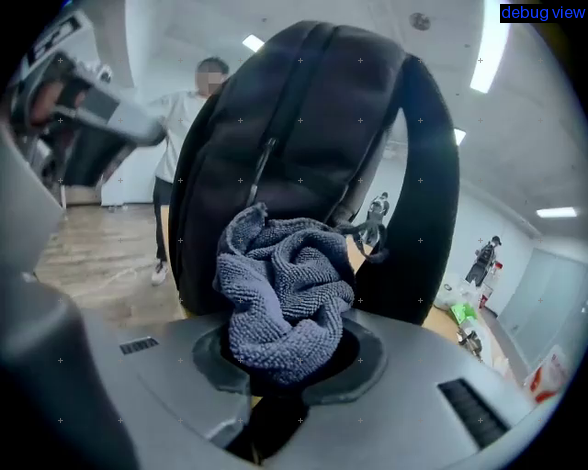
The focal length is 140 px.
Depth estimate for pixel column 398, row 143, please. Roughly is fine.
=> 2.8 meters
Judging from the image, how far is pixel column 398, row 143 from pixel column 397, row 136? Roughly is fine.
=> 0.2 meters
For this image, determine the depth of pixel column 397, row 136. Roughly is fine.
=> 2.8 meters
